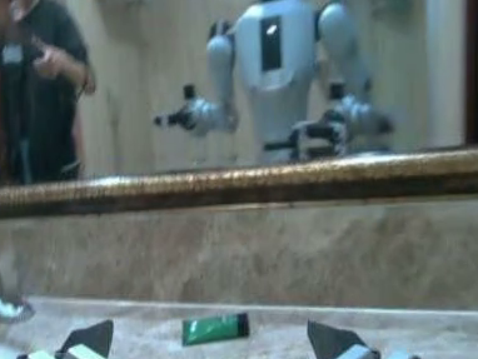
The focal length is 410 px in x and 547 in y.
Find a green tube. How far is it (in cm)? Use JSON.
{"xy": [220, 327], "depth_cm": 60.1}
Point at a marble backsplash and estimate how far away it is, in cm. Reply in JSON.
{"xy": [468, 254], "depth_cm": 56.2}
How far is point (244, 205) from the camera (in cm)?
66.2
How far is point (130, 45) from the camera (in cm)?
289.7
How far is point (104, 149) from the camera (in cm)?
276.6
